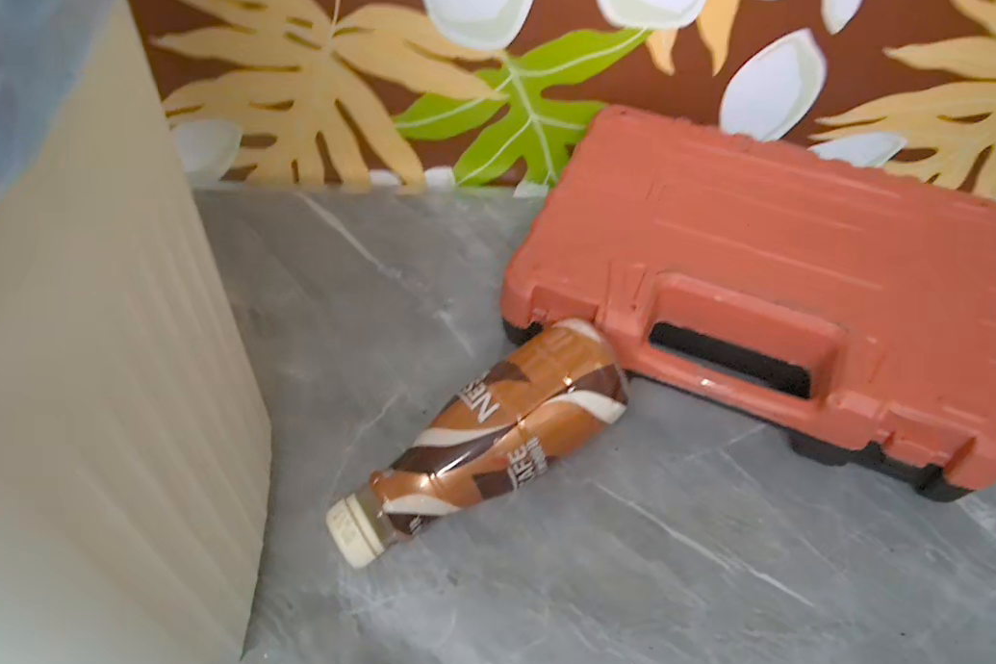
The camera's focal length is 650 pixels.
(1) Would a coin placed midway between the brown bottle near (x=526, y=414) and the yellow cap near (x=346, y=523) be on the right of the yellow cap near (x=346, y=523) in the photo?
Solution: yes
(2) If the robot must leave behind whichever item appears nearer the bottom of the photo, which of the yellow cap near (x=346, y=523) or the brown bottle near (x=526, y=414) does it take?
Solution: the brown bottle
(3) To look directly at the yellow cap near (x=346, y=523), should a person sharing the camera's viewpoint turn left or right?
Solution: left
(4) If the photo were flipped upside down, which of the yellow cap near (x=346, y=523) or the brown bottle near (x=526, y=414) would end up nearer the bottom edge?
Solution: the brown bottle
